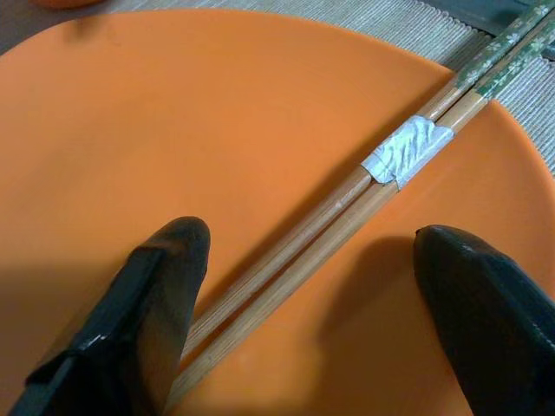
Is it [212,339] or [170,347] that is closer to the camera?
[170,347]

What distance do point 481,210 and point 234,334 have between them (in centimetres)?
7.6

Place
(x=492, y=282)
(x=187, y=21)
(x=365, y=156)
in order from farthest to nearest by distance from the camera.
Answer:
(x=187, y=21), (x=365, y=156), (x=492, y=282)

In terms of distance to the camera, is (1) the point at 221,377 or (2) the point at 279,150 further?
(2) the point at 279,150

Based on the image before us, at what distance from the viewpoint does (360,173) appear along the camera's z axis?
10.1 centimetres

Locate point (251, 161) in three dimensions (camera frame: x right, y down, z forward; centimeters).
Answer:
(-1.1, -1.7, 12.2)

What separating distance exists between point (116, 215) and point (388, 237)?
0.09m

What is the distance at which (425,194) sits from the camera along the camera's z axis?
0.11 meters

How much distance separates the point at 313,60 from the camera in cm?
13.3

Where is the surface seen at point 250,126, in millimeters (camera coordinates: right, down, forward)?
(-11, -30, 127)

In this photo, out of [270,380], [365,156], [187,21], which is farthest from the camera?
[187,21]

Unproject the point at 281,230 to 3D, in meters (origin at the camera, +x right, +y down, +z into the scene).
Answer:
(0.000, 0.006, 0.110)

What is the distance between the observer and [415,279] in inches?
3.81

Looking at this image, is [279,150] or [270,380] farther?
[279,150]

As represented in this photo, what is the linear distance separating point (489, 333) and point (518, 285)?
11 millimetres

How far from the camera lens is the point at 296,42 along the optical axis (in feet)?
0.45

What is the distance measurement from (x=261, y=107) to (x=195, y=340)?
0.269 feet

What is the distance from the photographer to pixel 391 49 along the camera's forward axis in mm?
124

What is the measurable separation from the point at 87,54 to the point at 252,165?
10.0 cm

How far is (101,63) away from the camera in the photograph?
152 mm

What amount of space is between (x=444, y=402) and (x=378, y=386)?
15mm

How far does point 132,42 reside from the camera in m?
0.15

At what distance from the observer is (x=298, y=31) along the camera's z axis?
139mm
